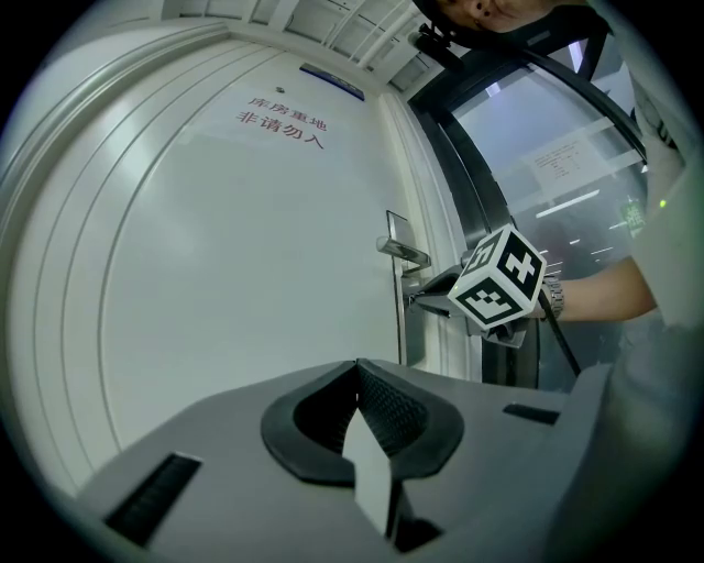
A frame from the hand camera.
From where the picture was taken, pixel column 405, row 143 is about 17.9in away.
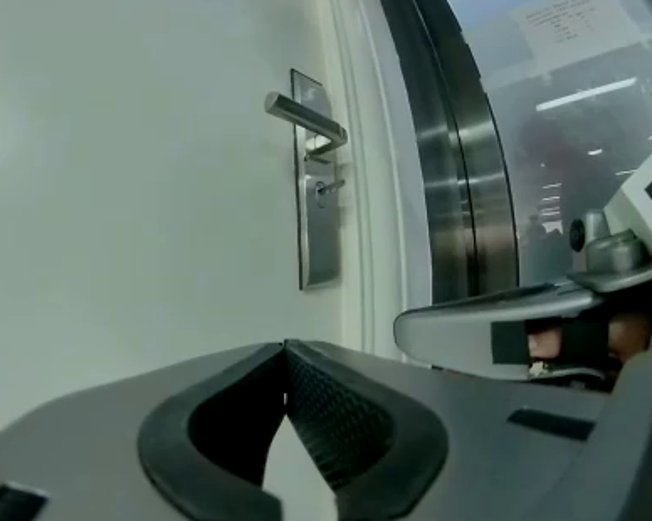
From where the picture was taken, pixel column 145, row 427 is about 1.9in away.
